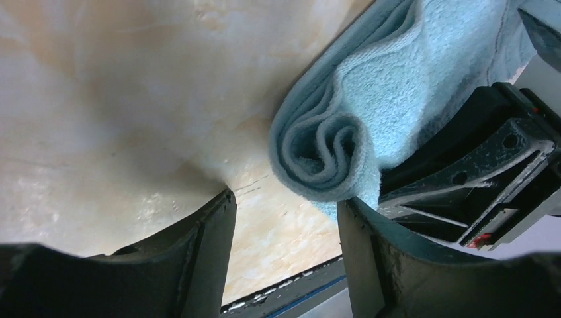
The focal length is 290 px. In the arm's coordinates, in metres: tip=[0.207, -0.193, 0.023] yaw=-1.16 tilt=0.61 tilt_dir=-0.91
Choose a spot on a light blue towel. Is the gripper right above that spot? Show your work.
Light blue towel: at (423, 50)
Spot straight below the gripper: (266, 175)
Error right in the image ≈ 0.080 m
Error up in the image ≈ 0.060 m
Image right, in the arm's axes = (cos(yaw), sin(yaw)) = (cos(-1.16), sin(-1.16)) = (0.399, -0.917)
Image up, in the arm's axes = (-sin(yaw), cos(yaw)) = (0.917, 0.399)
Move = error right × image right + error up × image up = 0.080 × (0.399, -0.917) + 0.060 × (0.917, 0.399) = (0.087, -0.049) m
Target = tip + move = (0.207, -0.193) + (0.087, -0.049) = (0.294, -0.242) m
Distance to move = √(0.087² + (-0.049)²) = 0.100 m
Lined up (within 0.02 m)? 0.100 ≥ 0.02, so no
